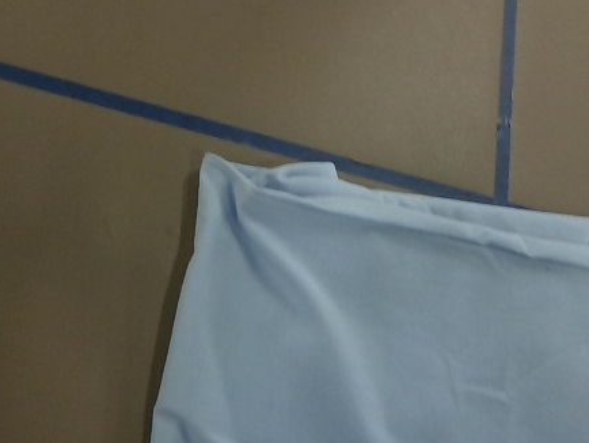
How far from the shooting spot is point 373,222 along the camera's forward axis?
1.161 ft

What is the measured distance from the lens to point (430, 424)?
12.95 inches

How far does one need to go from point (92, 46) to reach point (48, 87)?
36mm

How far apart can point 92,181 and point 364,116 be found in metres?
0.16

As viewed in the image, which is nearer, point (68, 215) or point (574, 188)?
point (68, 215)

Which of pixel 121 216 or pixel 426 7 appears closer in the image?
pixel 121 216

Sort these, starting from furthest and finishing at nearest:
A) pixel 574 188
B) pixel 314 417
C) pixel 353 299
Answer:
pixel 574 188 > pixel 353 299 > pixel 314 417

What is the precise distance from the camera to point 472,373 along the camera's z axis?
0.34 m

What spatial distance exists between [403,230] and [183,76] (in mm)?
154

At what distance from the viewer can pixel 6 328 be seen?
303 millimetres

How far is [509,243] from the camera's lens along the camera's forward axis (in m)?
0.37

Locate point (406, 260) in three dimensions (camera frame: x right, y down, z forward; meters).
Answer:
(0.062, 0.021, 0.353)

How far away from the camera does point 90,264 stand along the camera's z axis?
0.32m

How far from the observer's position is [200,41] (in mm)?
372

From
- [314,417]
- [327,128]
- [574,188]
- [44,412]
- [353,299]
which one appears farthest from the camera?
[574,188]

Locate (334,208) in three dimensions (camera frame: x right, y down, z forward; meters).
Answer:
(0.022, -0.007, 0.349)

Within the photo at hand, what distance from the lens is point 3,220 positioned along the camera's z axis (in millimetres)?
318

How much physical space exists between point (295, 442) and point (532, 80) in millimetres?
273

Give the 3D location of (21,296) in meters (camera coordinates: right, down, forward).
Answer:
(-0.134, 0.037, 0.309)

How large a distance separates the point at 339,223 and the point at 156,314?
4.31 inches

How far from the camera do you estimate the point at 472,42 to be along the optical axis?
16.24 inches

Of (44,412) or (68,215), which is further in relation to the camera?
(68,215)
